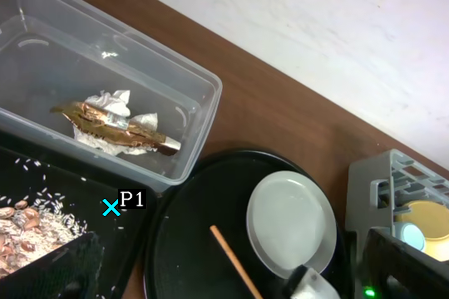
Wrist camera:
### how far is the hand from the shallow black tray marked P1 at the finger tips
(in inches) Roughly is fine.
13 in

